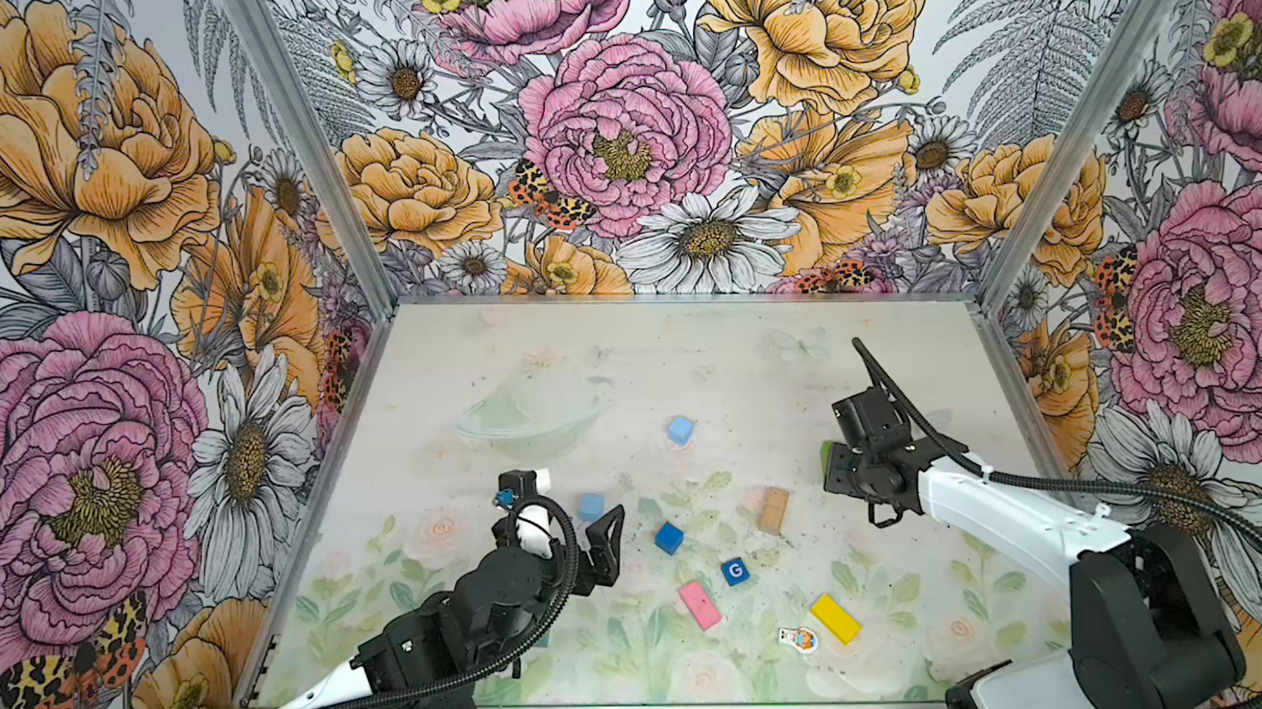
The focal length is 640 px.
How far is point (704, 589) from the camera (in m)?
0.88
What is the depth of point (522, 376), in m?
1.12
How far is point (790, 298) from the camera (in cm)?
129.0
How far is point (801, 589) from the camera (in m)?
0.88
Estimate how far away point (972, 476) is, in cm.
59.6
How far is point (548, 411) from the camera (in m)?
1.08
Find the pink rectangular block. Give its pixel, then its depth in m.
(696, 596), 0.864 m
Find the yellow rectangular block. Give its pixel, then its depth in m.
(826, 604), 0.858 m
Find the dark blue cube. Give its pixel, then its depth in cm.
(668, 538), 91.3 cm
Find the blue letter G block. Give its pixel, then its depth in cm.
(734, 570), 88.3 cm
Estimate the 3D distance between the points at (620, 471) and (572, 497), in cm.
8.4
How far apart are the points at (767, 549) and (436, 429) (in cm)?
56.4
